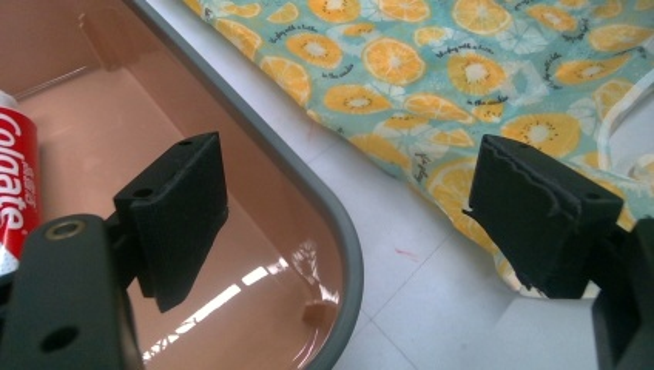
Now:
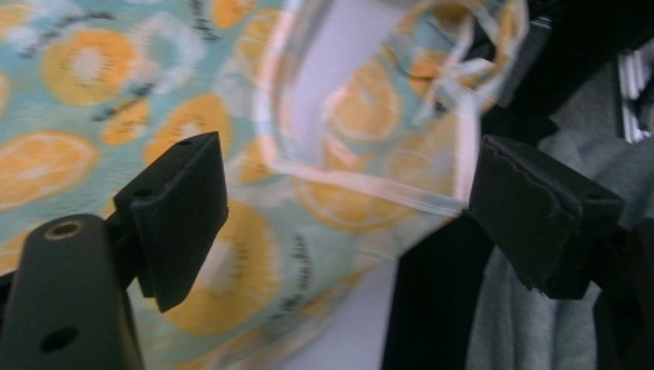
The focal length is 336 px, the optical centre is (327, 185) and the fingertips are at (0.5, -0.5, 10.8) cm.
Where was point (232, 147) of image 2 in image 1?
[575, 150]
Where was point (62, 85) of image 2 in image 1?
[456, 77]
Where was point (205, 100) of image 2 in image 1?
[556, 117]
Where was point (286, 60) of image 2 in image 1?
[620, 116]
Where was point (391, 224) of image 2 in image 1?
out of view
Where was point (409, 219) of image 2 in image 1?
out of view
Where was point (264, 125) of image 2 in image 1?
[603, 147]
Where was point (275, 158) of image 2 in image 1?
[606, 167]
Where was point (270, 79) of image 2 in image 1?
[610, 122]
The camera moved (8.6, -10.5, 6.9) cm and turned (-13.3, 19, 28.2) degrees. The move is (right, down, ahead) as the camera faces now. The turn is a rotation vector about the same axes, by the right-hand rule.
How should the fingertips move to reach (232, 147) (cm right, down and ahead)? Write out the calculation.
Match in image 1: (575, 150)
Lens distortion: small
With the camera's turn undone = (575, 150) rotated by (13.3, -19, -28.2) degrees = (390, 0)
Parallax in x = 390 - 232 = 158 px
Pixels from centre = 390 - 327 = 63 px
Depth = (focal length · move right - pixels from centre · move ahead) / parallax = (336 · 8.6 - 63 · 6.9) / 158 = (2889.6 - 434.7) / 158 = 2454.9 / 158 = 15.5 cm
Right of the camera = (x - centre x) · depth / focal length = (232 - 327) · 15.5 / 336 = -4.4 cm
Down from the camera = (y - centre y) · depth / focal length = (147 - 185) · 15.5 / 336 = -1.8 cm
Offset = (right, down, depth) - fingertips = (-4.4, -1.8, 15.5) - (0.5, -0.5, 10.8) = (-4.9, -1.3, 4.7) cm
Between the fingers? no
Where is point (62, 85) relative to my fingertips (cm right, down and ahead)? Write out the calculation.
Match in image 1: (456, 77)
Lens distortion: small
With the camera's turn undone = (456, 77) rotated by (13.3, -19, -28.2) degrees = (261, -35)
Parallax in x = 261 - 62 = 199 px
Pixels from centre = 261 - 327 = -66 px
Depth = (focal length · move right - pixels from centre · move ahead) / parallax = (336 · 8.6 - (-66) · 6.9) / 199 = (2889.6 - (-455.4)) / 199 = 3345 / 199 = 16.8 cm
Right of the camera ≈ -13.4 cm
Down from the camera ≈ -5.1 cm
Offset = (right, down, depth) - fingertips = (-13.4, -5.1, 16.8) - (0.5, -0.5, 10.8) = (-13.9, -4.6, 6.0) cm
Between the fingers? no
